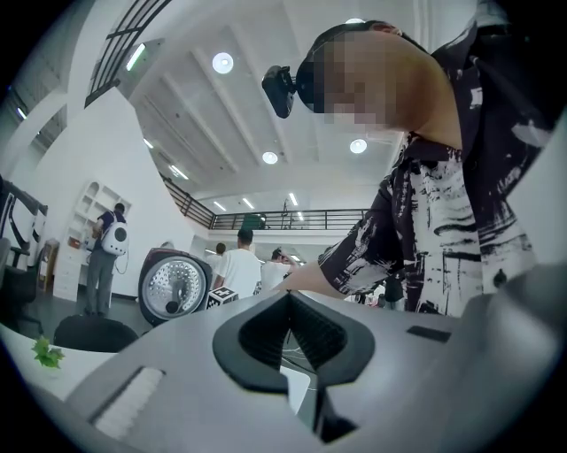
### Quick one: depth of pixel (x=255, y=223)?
The depth is 5.43 meters.

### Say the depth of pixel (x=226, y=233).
The camera is 5.19 meters from pixel (x=226, y=233).

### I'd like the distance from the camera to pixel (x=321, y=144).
Roughly 4.70 meters from the viewpoint.

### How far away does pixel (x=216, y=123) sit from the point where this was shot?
Its depth is about 4.28 meters.

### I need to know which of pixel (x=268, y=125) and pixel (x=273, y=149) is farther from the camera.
I'd go with pixel (x=273, y=149).

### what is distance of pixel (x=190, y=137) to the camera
4.64 meters or so.

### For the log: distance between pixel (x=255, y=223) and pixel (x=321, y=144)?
Somewhere around 4.13 meters.

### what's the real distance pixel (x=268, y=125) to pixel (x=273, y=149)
Close to 1.14 meters.

